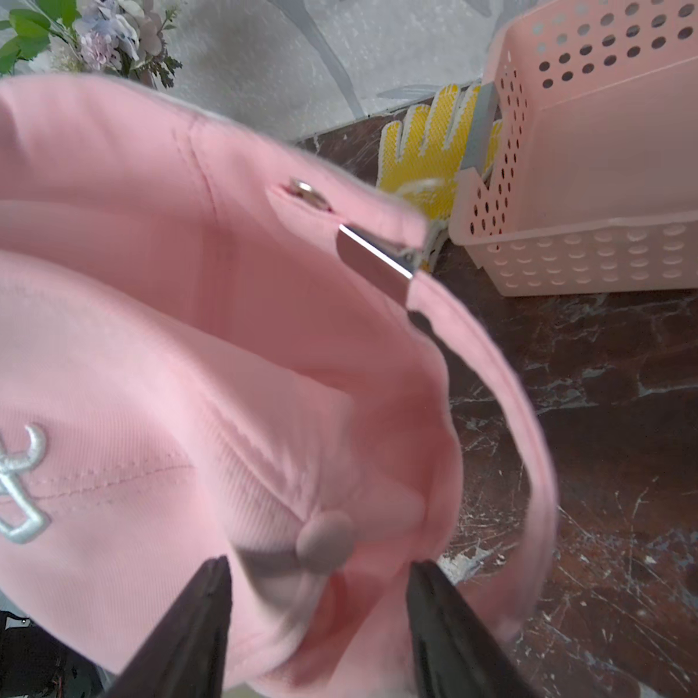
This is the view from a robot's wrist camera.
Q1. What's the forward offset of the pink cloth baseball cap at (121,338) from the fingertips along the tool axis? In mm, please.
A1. approx. 34 mm

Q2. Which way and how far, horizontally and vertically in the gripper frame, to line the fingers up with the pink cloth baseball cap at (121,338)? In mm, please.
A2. left by 54 mm; up by 43 mm

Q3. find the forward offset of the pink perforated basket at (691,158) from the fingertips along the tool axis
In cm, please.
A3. approx. 24.1 cm

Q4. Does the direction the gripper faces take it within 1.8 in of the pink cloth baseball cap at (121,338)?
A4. no

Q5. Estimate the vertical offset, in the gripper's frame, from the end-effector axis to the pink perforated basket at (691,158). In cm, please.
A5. up by 7.8 cm

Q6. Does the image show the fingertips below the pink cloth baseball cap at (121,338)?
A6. yes

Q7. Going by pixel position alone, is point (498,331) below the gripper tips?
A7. no

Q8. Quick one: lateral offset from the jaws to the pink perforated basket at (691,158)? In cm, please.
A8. right by 26.0 cm

